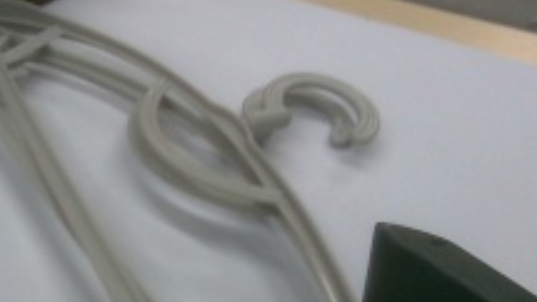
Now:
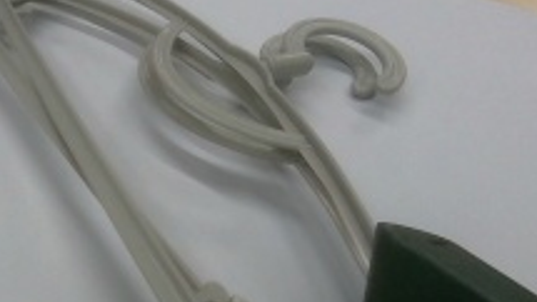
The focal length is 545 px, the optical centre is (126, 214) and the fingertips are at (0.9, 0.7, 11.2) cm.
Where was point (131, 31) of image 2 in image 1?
[121, 88]
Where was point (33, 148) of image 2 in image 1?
[30, 205]
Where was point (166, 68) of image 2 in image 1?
[151, 127]
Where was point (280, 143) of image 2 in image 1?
[260, 199]
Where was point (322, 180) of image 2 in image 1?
[299, 234]
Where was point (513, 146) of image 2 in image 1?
[485, 190]
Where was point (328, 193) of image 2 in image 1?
[305, 246]
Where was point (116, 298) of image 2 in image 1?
out of view
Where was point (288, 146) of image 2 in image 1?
[267, 201]
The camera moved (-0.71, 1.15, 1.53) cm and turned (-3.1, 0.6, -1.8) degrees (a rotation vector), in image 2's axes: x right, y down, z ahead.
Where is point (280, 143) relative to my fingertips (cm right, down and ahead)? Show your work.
In image 1: (260, 199)
Lens distortion: small
With the camera's turn undone = (260, 199) rotated by (3.1, -0.6, 1.8) degrees = (255, 174)
Parallax in y = 174 - 143 = 31 px
Pixels from centre = 174 - 214 = -40 px
Depth = (focal length * move down - pixels from centre * move ahead) / parallax = (545 * 1.15 - (-40) * 1.53) / 31 = (626.75 - (-61.2)) / 31 = 687.95 / 31 = 22.2 cm
Right of the camera = (x - centre x) * depth / focal length = (280 - 126) * 22.2 / 545 = 6.3 cm
Down from the camera = (y - centre y) * depth / focal length = (143 - 214) * 22.2 / 545 = -2.9 cm
Offset = (right, down, depth) - fingertips = (6.3, -2.9, 22.2) - (0.9, 0.7, 11.2) = (5.4, -3.6, 11.0) cm
Would closing now pinch that exact spot? no
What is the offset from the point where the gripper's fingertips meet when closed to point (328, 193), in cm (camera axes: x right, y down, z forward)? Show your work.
In image 1: (305, 246)
Lens distortion: small
With the camera's turn undone = (305, 246) rotated by (3.1, -0.6, 1.8) degrees = (298, 222)
Parallax in x = 298 - 328 = -30 px
Pixels from centre = 298 - 126 = 172 px
Depth = (focal length * move right - pixels from centre * move ahead) / parallax = (545 * (-0.71) - 172 * 1.53) / (-30) = (-386.95 - 263.16) / (-30) = -650.11 / (-30) = 21.7 cm
Right of the camera = (x - centre x) * depth / focal length = (328 - 126) * 21.7 / 545 = 8.0 cm
Down from the camera = (y - centre y) * depth / focal length = (193 - 214) * 21.7 / 545 = -0.8 cm
Offset = (right, down, depth) - fingertips = (8.0, -0.8, 21.7) - (0.9, 0.7, 11.2) = (7.1, -1.5, 10.5) cm
Would closing now pinch that exact spot? no
